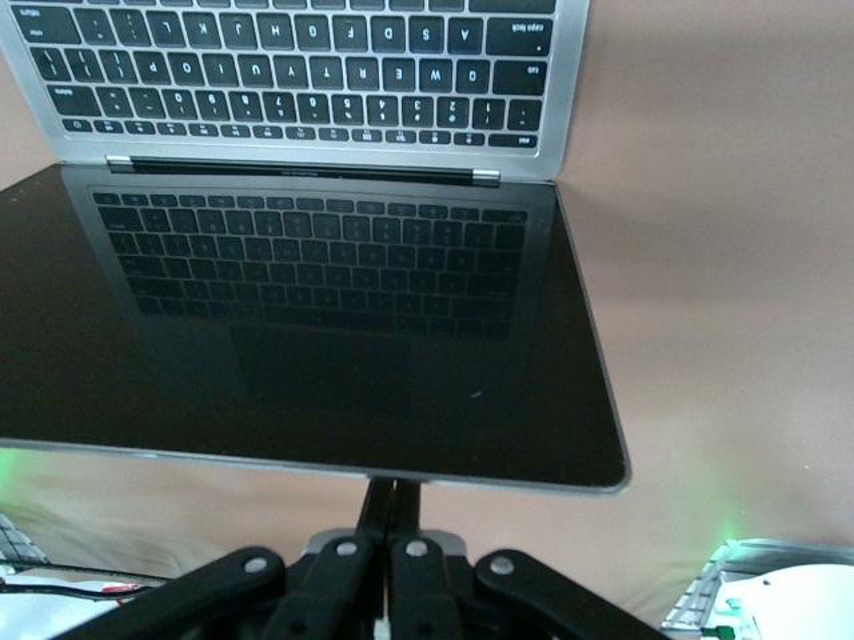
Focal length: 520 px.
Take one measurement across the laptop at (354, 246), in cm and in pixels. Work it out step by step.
Physical size: about 24.9 cm
Endpoints: (15, 246), (570, 246)
Apparent size = 570 - 15 = 555 px
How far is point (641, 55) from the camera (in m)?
0.26
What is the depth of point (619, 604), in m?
0.62
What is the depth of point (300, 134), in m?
0.29
